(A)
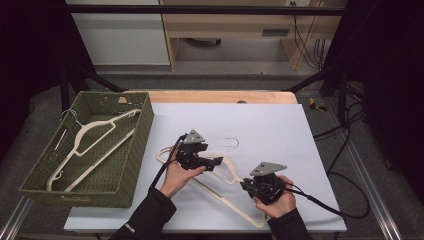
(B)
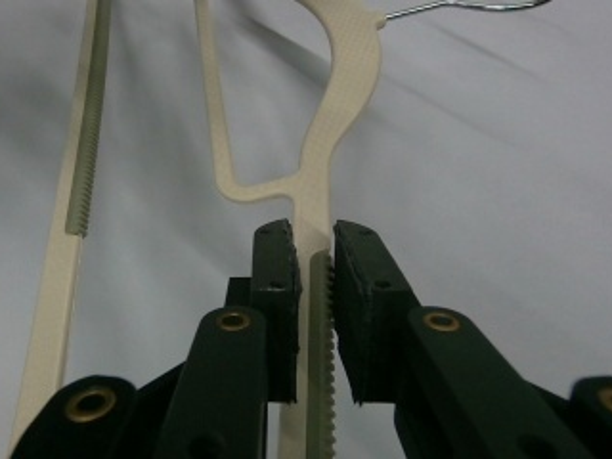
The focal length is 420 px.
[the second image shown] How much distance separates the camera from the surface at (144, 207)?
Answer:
approx. 6.9 inches
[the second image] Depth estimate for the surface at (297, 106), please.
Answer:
approx. 8.0 inches
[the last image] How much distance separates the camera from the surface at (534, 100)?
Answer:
approx. 8.1 inches
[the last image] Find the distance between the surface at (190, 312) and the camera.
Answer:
approx. 6.1 inches
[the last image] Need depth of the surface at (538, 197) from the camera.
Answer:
approx. 7.2 inches
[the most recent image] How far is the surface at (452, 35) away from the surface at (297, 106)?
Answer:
approx. 3.8 inches
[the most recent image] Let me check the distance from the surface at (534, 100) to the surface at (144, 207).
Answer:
approx. 7.5 inches
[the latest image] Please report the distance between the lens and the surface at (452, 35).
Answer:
approx. 8.9 inches
